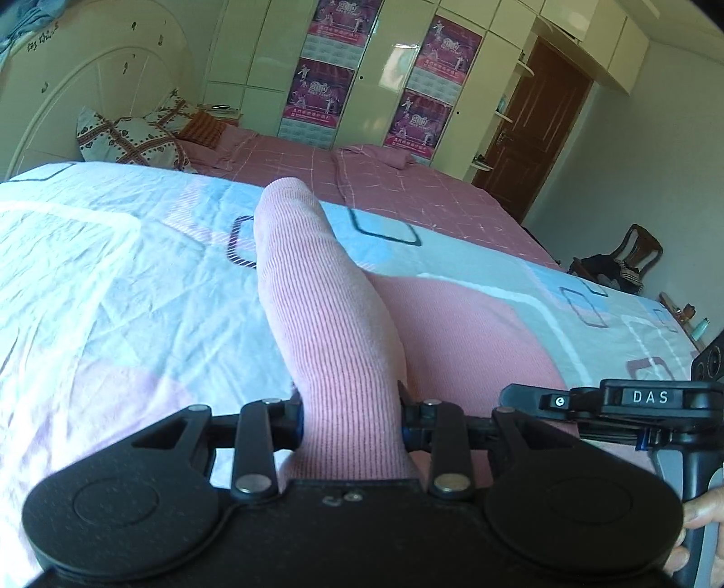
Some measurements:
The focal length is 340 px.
How far is the surface at [261, 35] to the surface at [509, 263]?
about 2.14 metres
Let me know the depth of the surface at [329, 383].
about 0.12 metres
From this vantage point, how far off is the surface at [64, 301]?
about 0.20 metres
i need the depth for the surface at [622, 227]
about 2.17 metres
What's farther from the viewpoint: the surface at [509, 263] or the surface at [261, 35]?
the surface at [261, 35]
